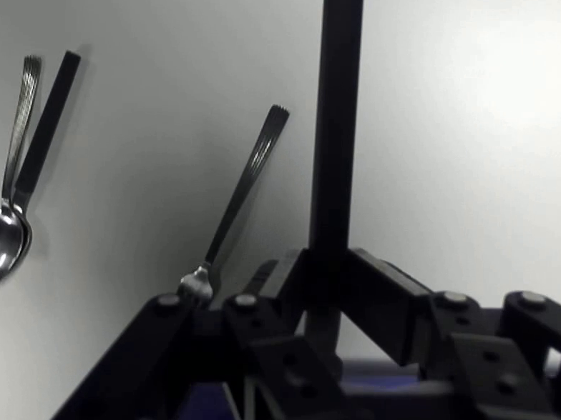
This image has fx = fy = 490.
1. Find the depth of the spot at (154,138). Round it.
14in
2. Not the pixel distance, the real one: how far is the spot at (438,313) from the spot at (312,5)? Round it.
10in
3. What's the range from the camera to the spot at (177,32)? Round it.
13in
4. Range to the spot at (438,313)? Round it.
5in
